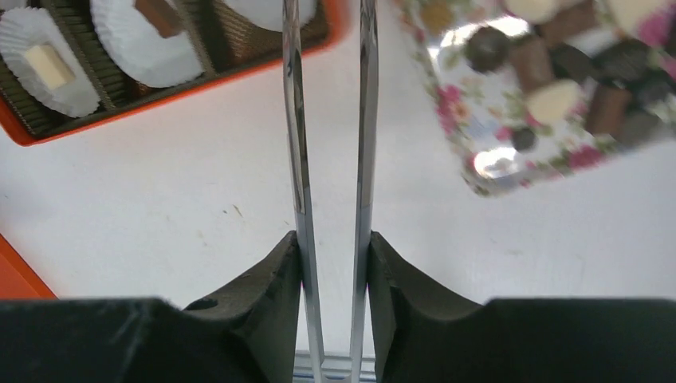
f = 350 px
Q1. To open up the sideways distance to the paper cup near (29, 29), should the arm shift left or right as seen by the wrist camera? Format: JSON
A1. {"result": "right"}

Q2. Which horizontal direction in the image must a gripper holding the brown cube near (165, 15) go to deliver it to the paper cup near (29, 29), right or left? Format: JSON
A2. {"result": "left"}

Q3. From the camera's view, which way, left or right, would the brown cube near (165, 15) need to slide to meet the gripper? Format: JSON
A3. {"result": "right"}

